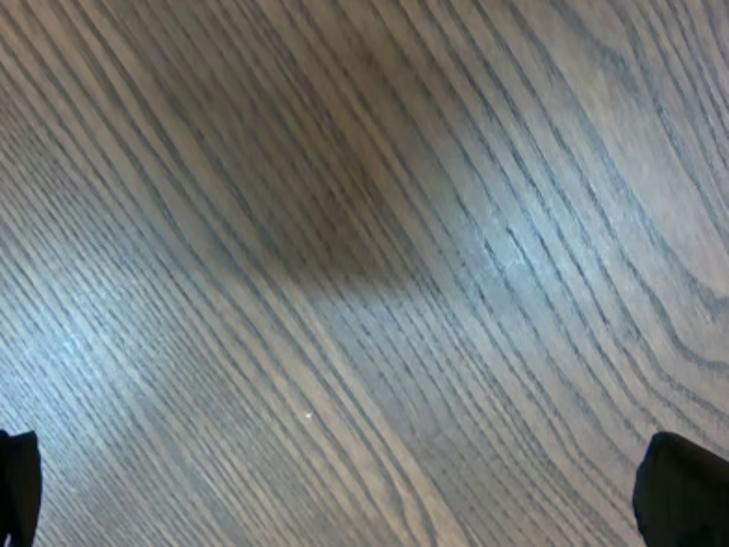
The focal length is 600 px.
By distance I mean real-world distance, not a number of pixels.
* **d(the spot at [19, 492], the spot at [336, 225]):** 128 millimeters
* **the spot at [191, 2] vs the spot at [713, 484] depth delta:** 96 millimeters
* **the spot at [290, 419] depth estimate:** 219 millimeters
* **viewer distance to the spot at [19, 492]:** 89 millimeters
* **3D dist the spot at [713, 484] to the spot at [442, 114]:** 135 millimeters
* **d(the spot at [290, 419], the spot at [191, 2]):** 144 millimeters
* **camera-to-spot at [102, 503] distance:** 227 millimeters
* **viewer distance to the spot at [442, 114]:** 190 millimeters
